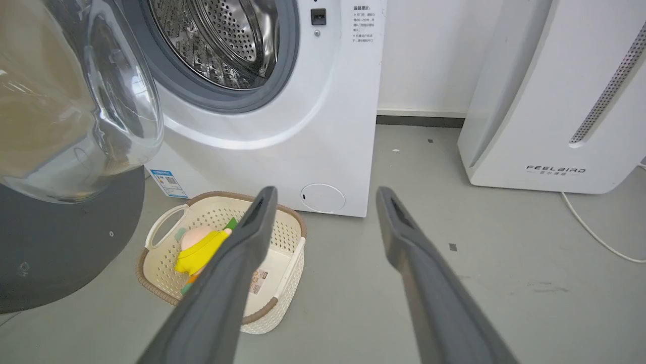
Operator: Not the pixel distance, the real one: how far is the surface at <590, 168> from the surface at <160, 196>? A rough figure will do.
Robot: Around 123 cm.
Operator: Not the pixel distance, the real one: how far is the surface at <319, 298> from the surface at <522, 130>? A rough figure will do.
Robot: Around 60 cm.
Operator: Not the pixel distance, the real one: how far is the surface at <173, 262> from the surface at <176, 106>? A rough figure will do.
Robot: Around 34 cm.
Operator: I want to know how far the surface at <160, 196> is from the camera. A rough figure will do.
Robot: Around 80 cm.
